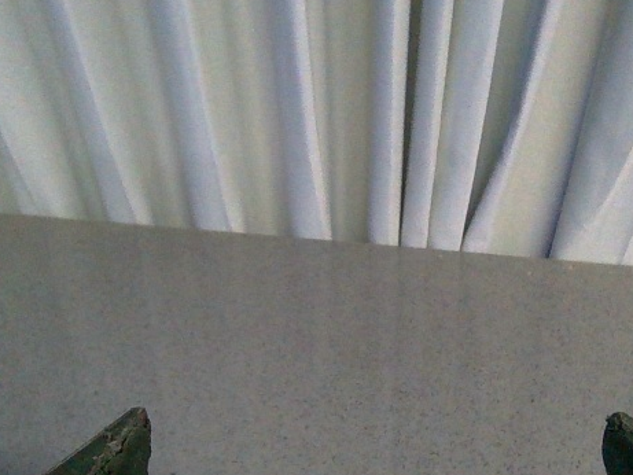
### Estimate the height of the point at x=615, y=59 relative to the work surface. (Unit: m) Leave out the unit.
0.226

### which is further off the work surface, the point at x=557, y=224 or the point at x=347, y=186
point at x=347, y=186

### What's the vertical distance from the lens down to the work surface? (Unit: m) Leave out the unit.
0.314

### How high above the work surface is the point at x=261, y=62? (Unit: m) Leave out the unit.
0.213

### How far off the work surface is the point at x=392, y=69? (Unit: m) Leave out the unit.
0.213

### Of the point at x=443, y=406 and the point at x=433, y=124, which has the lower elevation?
point at x=443, y=406

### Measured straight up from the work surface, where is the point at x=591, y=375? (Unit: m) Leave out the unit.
0.000

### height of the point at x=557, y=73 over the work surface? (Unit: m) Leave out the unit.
0.212

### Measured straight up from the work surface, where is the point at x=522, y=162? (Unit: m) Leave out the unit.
0.121

